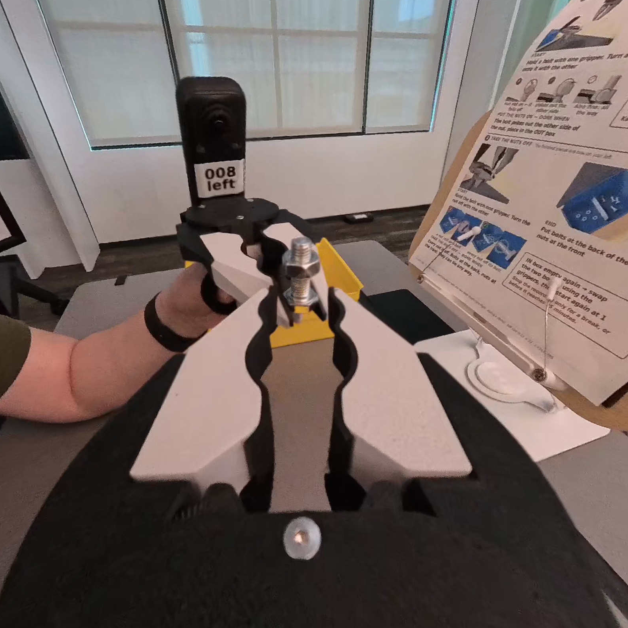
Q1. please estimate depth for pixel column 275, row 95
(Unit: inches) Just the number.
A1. 102.1

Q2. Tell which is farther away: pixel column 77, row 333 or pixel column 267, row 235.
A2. pixel column 77, row 333

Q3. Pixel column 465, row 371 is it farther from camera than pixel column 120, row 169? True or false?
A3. False

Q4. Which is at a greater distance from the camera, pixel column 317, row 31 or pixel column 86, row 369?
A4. pixel column 317, row 31

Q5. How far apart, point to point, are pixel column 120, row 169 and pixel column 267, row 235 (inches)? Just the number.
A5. 112.6

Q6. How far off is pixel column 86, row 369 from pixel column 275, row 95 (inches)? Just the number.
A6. 113.7

